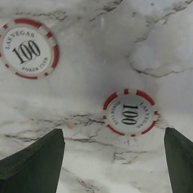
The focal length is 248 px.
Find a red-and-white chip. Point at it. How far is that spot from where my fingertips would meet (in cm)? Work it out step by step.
Where the fingertips would meet: at (114, 134), depth: about 14.9 cm
Red-and-white chip: at (130, 112), depth: about 18.2 cm
Ahead = object depth - fingertip depth = 18.2 - 14.9 = 3.3 cm
Right of the fingertips: about 1.1 cm
Down from the fingertips: about -1.1 cm
Distance = sqrt(ahead^2 + right^2 + down^2) = sqrt(3.3^2 + 1.1^2 + (-1.1)^2) = 3.6 cm
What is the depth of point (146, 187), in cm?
22.3
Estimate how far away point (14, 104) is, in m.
0.18
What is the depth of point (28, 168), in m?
0.09
